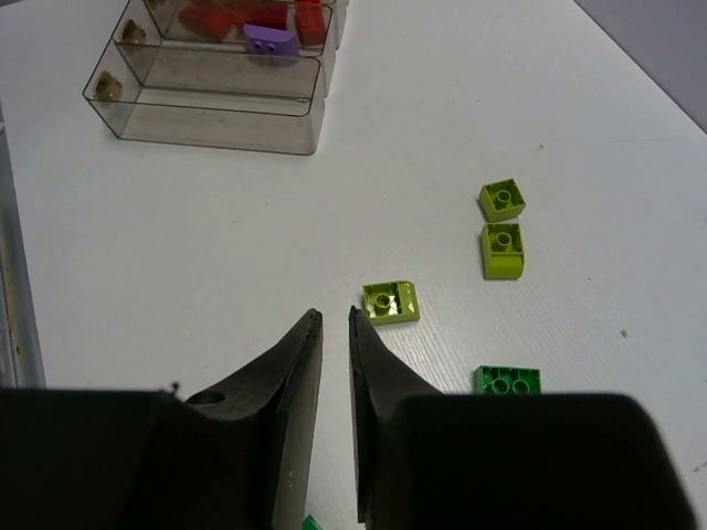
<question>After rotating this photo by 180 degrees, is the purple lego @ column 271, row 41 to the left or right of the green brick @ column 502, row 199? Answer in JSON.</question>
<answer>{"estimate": "right"}</answer>
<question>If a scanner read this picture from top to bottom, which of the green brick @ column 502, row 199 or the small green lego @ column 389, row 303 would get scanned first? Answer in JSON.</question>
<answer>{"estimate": "the green brick"}</answer>
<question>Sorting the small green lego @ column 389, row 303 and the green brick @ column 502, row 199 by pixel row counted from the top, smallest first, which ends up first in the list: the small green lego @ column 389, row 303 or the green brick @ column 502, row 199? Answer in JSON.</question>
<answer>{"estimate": "the green brick"}</answer>
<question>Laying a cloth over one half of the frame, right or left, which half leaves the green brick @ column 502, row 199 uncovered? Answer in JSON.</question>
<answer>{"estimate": "left"}</answer>
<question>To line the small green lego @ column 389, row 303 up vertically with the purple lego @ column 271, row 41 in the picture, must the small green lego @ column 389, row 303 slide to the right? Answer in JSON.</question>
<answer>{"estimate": "no"}</answer>
